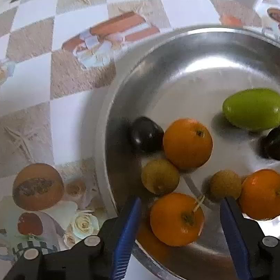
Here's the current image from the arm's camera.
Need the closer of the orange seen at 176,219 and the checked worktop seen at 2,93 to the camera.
The orange
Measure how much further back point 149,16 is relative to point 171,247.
About 8.0cm
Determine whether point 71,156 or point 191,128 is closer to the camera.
Point 191,128
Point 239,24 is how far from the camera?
About 21.4cm
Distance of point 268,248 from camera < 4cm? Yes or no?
No
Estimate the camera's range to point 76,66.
About 19.7cm
